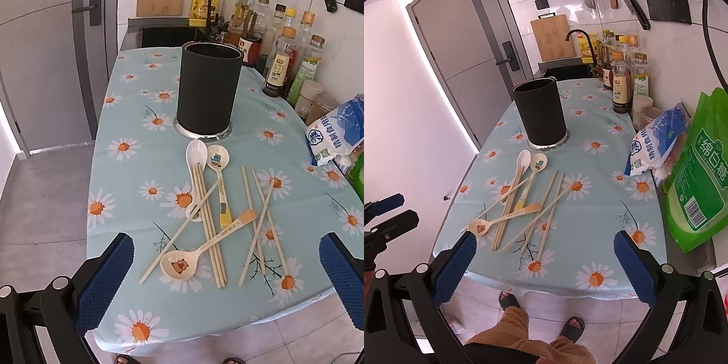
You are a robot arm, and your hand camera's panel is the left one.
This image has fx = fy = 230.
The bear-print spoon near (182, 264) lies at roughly 0.281 m from the camera.
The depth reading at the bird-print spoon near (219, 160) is 0.400 m.
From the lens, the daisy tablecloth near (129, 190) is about 0.358 m away.
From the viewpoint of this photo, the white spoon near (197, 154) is 0.385 m away.
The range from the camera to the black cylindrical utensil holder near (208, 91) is 0.364 m.
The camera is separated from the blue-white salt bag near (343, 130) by 0.376 m.
